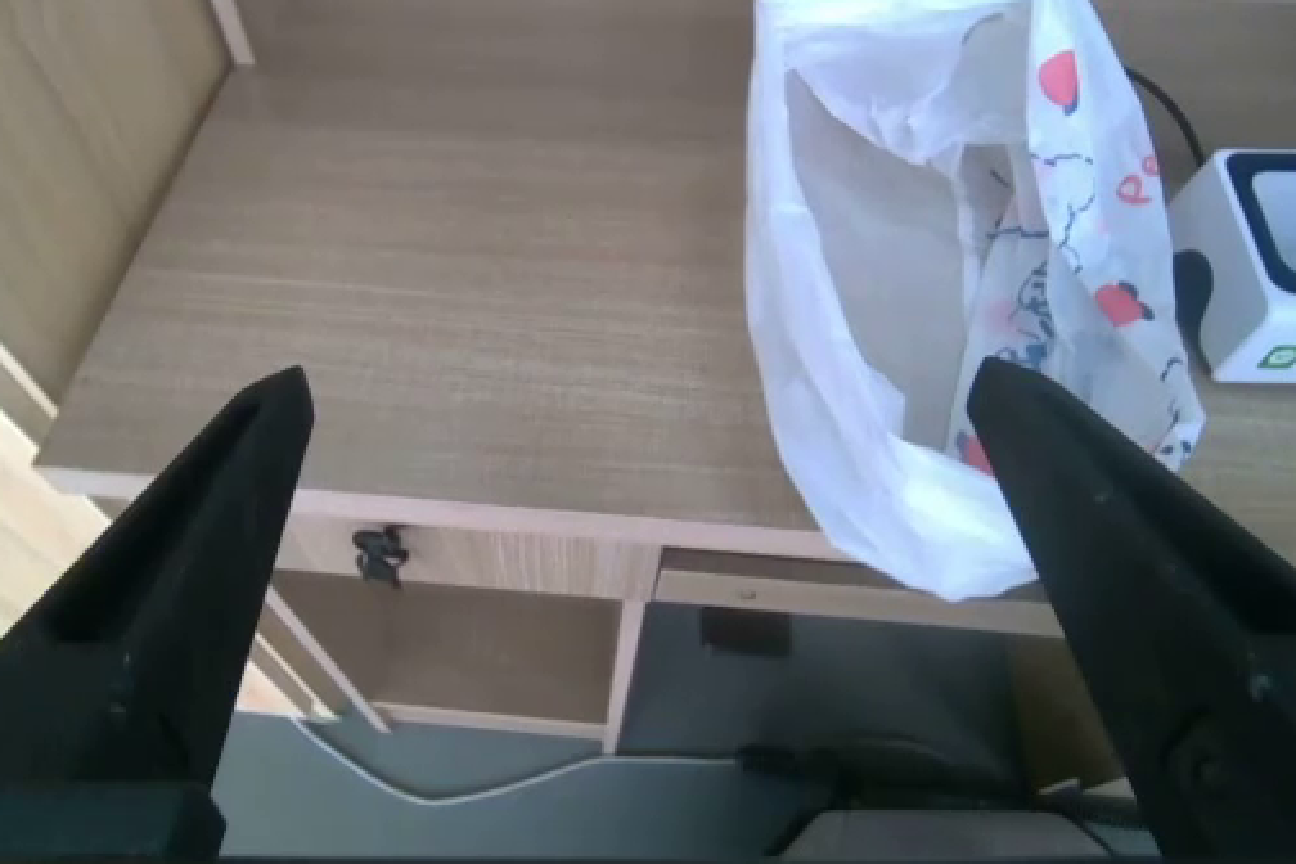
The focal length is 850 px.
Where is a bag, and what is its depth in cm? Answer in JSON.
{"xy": [945, 258], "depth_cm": 47.8}
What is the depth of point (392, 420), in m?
0.422
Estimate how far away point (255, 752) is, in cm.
100.2
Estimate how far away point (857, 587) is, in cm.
48.1
